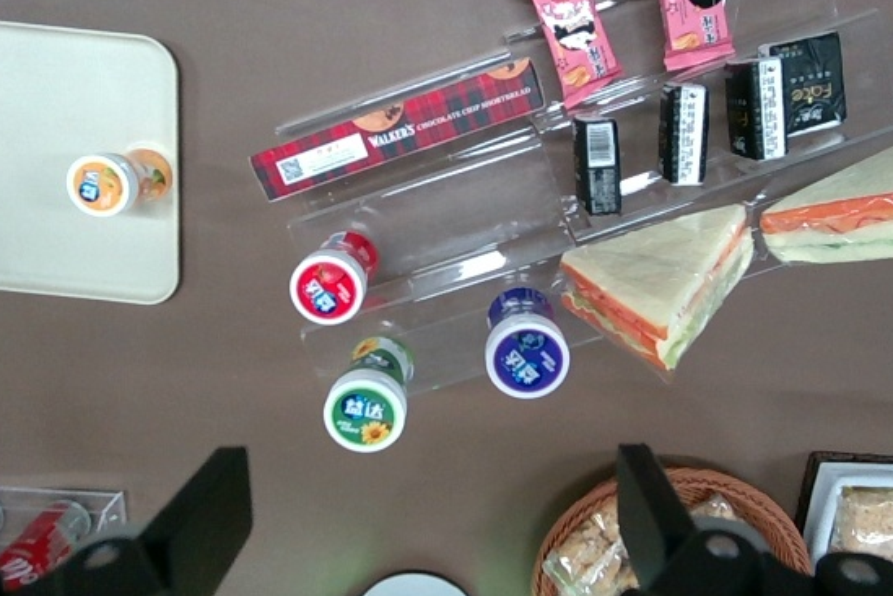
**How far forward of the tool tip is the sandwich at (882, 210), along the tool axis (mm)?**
roughly 256 millimeters

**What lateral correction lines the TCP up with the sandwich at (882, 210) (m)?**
right 0.270 meters

